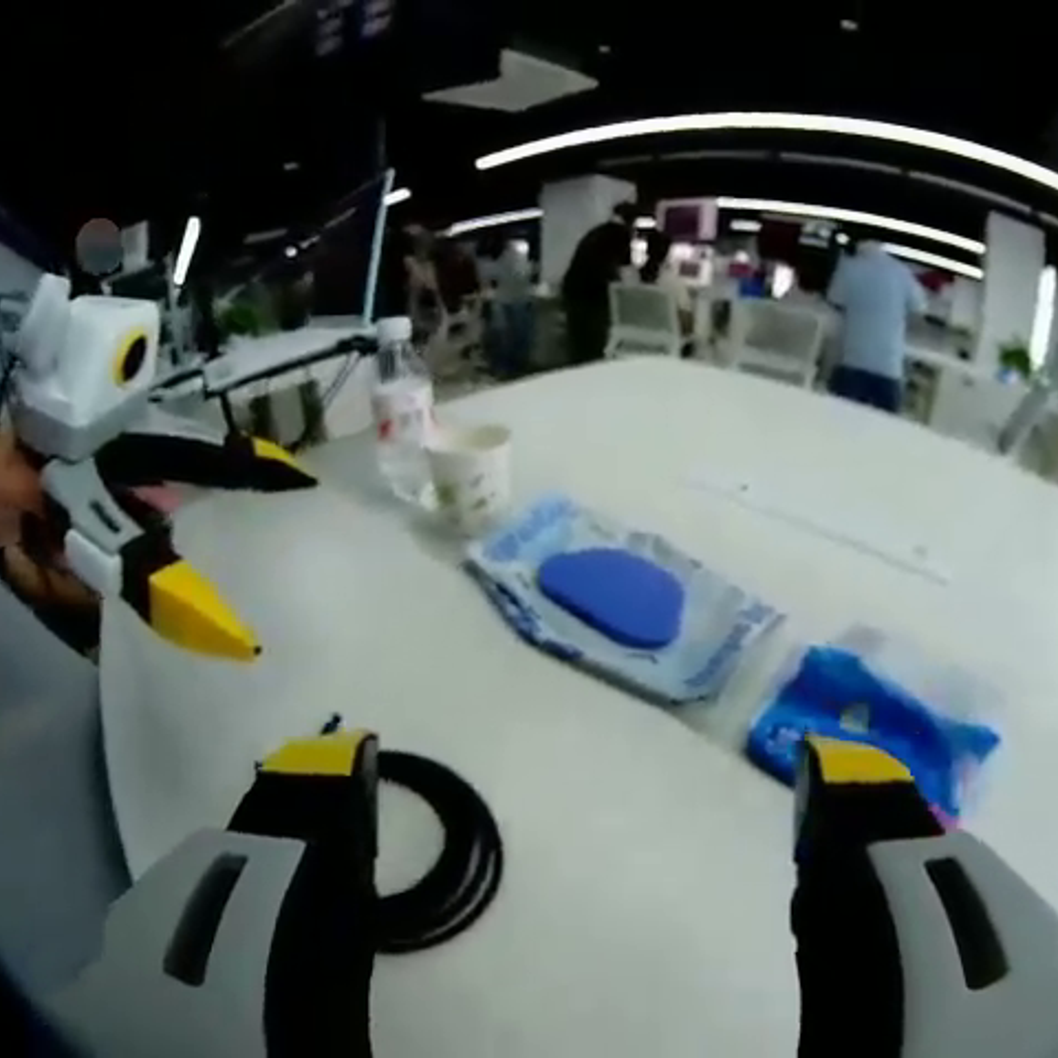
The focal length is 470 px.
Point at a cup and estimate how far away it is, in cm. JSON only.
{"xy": [466, 457], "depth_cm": 33.8}
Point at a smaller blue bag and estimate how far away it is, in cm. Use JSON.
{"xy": [834, 695], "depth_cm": 20.7}
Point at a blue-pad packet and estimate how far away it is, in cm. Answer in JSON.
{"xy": [726, 618], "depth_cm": 28.1}
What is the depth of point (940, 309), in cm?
349.9
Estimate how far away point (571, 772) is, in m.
0.207
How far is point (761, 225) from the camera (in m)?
2.636
